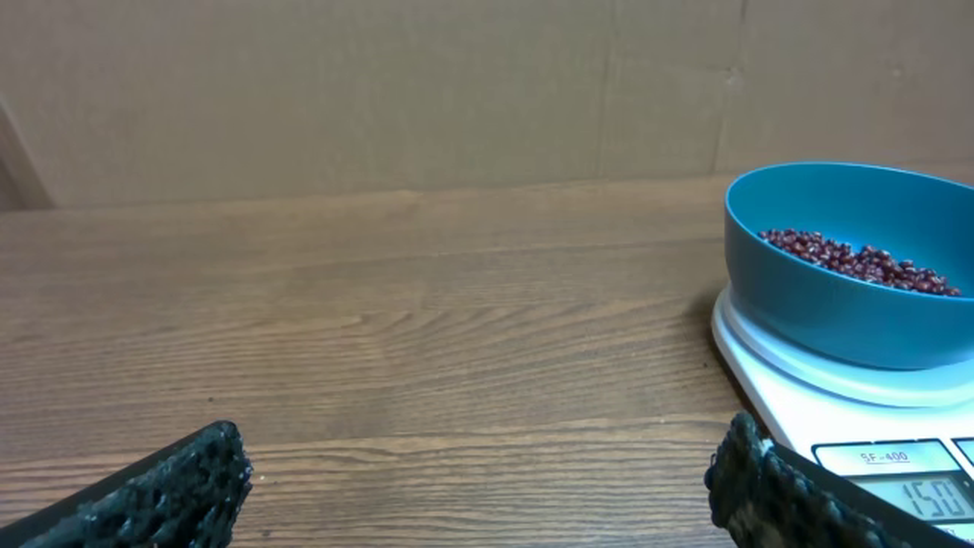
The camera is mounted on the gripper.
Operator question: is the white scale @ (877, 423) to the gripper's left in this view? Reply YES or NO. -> NO
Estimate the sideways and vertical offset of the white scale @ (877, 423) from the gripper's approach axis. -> The in-plane displacement from the gripper axis to the white scale @ (877, 423) amounts to 20.9 centimetres right and 11.5 centimetres down.
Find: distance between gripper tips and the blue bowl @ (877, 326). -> The gap from the gripper tips to the blue bowl is around 24.1 centimetres.
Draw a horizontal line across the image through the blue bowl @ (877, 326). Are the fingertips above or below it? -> In the image, the fingertips are below the blue bowl @ (877, 326).
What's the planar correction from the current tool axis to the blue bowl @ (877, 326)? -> To center the blue bowl @ (877, 326) on the tool axis, the gripper moves 19.2 centimetres right and 5.6 centimetres down.
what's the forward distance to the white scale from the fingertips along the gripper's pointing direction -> Measured along the approach axis, the fingertips are short of the white scale by 13.1 centimetres.
